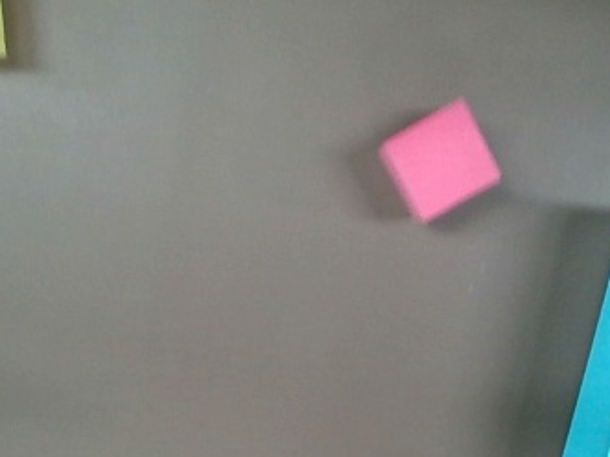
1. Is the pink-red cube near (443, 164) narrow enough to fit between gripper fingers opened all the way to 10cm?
Yes.
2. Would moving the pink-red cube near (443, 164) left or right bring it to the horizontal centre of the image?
left
